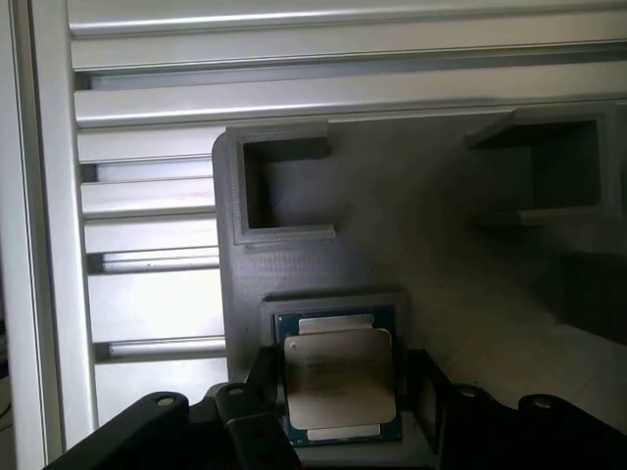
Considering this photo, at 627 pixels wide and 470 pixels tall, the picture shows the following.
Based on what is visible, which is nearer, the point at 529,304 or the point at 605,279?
the point at 605,279

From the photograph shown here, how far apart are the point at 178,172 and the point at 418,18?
4.85 inches

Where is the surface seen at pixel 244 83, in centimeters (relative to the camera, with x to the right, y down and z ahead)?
(-2.9, -6.6, 16.4)

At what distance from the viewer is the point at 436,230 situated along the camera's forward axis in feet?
0.52

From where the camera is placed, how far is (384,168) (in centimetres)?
15.9

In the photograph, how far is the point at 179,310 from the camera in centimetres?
16.7

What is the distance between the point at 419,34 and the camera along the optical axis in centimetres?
16.3

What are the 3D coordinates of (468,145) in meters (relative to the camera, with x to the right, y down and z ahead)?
(0.064, -0.038, 0.157)

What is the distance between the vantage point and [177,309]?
0.548 ft

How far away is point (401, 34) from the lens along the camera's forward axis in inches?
6.43

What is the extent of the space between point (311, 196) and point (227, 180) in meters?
0.04

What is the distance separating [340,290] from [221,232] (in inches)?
2.16

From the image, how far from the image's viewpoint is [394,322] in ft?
0.49

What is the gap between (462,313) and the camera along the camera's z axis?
6.33 inches

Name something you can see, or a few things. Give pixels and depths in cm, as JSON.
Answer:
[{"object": "holder", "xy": [392, 246], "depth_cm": 16.0}, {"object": "cpu", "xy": [338, 376], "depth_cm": 14.6}]

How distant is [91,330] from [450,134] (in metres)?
0.17
